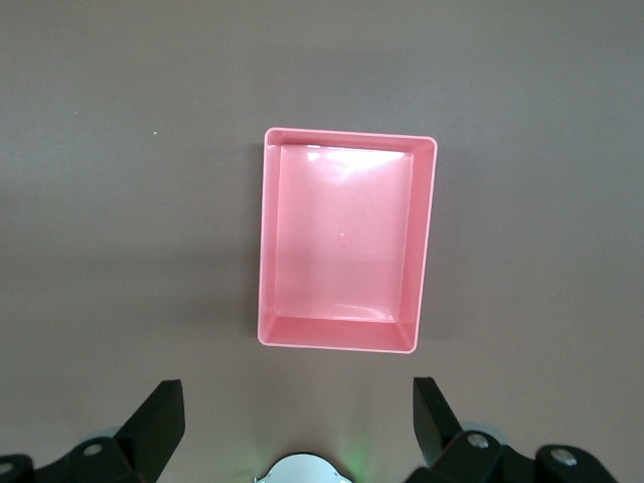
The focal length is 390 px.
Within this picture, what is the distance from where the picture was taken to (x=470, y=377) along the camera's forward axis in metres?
0.700

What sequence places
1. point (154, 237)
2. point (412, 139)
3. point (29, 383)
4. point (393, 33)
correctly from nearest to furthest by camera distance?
point (412, 139), point (393, 33), point (154, 237), point (29, 383)

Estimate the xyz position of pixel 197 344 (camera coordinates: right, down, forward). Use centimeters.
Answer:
(-22.7, 18.2, 69.6)

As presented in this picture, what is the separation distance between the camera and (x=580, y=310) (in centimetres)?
67.7

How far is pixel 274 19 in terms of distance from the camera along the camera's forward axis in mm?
605

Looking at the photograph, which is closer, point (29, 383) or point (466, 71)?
point (466, 71)

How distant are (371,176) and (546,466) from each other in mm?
575

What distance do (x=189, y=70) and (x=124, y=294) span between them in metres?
0.396

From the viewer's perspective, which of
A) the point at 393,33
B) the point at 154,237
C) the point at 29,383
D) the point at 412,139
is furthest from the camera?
the point at 29,383

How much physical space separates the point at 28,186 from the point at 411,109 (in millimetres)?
652

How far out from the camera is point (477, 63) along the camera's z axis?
611 mm

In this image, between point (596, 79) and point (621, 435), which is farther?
point (621, 435)

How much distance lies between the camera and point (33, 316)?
692 mm

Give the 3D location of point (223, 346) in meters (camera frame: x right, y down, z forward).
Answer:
(-0.180, 0.185, 0.696)

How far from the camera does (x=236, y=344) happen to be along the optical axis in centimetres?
69.5

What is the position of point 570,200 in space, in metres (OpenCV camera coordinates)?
(0.410, -0.071, 0.645)

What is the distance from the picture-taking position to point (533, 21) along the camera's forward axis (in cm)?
59.9

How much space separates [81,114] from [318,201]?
415mm

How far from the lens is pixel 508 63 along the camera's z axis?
2.002ft

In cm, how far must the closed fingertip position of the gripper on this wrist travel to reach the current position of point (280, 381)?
58.0

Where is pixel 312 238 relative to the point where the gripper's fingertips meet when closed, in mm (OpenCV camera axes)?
(-9, -67, 499)

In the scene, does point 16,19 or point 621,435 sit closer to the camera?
point 16,19

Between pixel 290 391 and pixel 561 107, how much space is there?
0.667 metres

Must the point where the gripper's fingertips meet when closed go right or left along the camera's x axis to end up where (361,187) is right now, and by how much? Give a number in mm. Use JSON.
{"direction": "right", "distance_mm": 73}

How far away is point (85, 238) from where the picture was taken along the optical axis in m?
0.667

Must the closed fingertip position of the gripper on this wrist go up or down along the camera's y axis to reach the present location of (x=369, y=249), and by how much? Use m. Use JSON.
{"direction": "up", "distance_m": 0.050}

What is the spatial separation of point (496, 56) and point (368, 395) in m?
0.612
